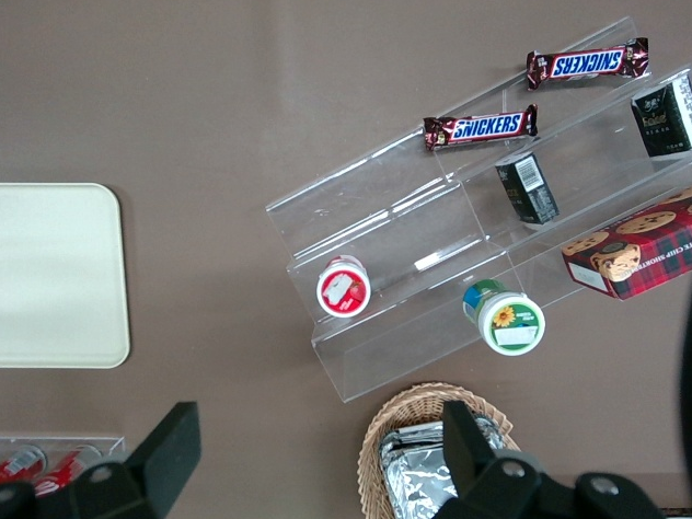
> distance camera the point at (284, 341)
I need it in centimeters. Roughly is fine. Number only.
61
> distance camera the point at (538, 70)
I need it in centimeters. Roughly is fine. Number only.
51
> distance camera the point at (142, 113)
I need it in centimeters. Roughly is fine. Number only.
56
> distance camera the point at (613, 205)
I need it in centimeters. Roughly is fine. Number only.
55
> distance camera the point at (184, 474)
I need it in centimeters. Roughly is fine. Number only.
13
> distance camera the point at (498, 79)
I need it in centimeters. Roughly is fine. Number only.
54
